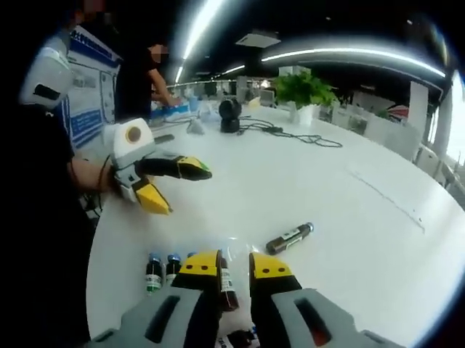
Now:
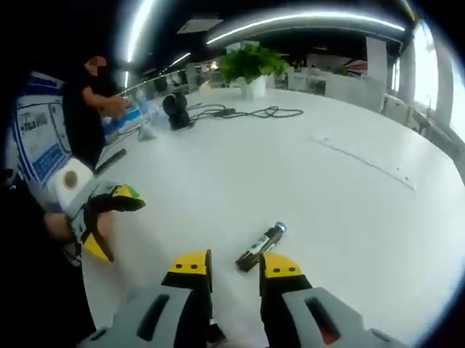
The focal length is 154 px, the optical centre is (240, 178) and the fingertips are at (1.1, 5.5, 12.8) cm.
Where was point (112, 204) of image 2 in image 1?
[169, 169]
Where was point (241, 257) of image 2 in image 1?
[273, 240]
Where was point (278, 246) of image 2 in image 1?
[303, 241]
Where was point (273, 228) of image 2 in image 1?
[304, 225]
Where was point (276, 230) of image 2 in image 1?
[305, 227]
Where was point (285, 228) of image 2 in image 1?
[313, 228]
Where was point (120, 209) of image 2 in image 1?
[177, 176]
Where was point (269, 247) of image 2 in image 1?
[297, 239]
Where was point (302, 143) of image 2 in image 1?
[337, 171]
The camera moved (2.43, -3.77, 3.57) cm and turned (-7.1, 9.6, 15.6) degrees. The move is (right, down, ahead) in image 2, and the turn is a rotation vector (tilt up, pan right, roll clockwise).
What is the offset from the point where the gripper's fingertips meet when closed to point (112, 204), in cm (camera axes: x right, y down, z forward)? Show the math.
Same point in image 1: (169, 169)
Lens distortion: too large to triangulate
Depth ~ 13.4 cm
Right of the camera ~ -15.4 cm
Down from the camera ~ 3.1 cm
Offset = (right, down, depth) - fingertips = (-15.4, 3.1, 13.4) - (1.1, 5.5, 12.8) = (-16.5, -2.4, 0.6) cm
Between the fingers? no
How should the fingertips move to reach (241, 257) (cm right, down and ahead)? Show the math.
Same point in image 1: (273, 240)
Lens distortion: too large to triangulate
Depth ~ 14.4 cm
Right of the camera ~ 0.1 cm
Down from the camera ~ 8.1 cm
Offset = (right, down, depth) - fingertips = (0.1, 8.1, 14.4) - (1.1, 5.5, 12.8) = (-1.0, 2.6, 1.6) cm
Between the fingers? no
